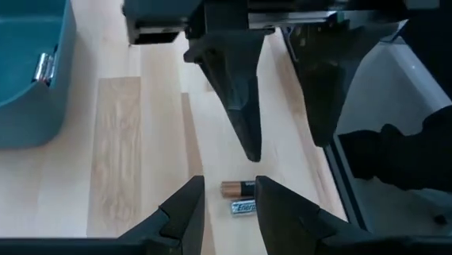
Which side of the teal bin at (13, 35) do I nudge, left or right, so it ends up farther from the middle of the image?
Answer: right
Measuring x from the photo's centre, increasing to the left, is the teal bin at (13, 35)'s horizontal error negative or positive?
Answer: positive
